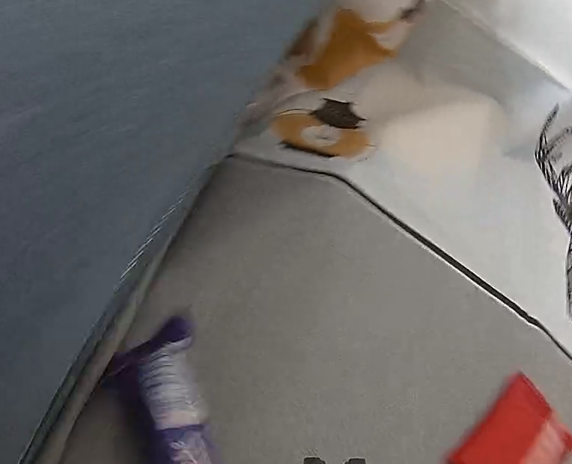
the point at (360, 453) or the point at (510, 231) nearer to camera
The point at (360, 453).
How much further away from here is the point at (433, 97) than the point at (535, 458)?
~14.7 centimeters.
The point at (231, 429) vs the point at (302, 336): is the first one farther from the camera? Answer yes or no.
No.
